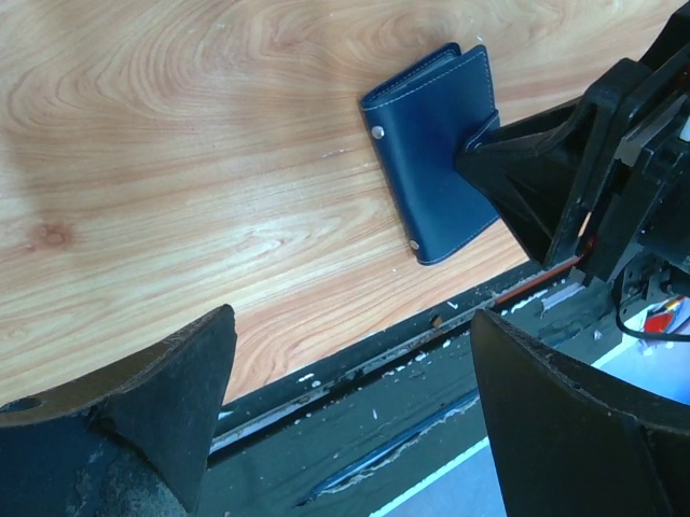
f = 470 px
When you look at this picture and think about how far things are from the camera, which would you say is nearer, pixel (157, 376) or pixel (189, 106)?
pixel (157, 376)
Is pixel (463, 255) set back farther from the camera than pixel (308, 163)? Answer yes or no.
yes
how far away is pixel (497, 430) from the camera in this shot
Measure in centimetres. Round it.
12 centimetres
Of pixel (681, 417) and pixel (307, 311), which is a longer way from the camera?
pixel (307, 311)
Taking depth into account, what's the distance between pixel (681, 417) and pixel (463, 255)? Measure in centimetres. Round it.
25 centimetres
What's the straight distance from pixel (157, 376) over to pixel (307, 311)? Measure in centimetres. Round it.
17 centimetres
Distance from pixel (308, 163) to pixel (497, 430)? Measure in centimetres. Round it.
16 centimetres
